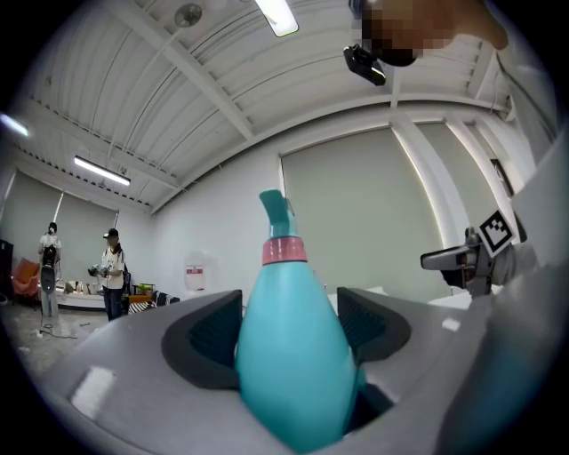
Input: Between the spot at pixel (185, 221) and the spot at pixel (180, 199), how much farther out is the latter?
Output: about 0.33 metres
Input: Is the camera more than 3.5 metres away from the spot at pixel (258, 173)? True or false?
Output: false
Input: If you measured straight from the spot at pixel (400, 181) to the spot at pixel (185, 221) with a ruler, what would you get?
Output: about 3.13 metres
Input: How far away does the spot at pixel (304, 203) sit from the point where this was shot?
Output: about 1.42 metres
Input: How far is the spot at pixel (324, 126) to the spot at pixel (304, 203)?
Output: about 1.00 metres
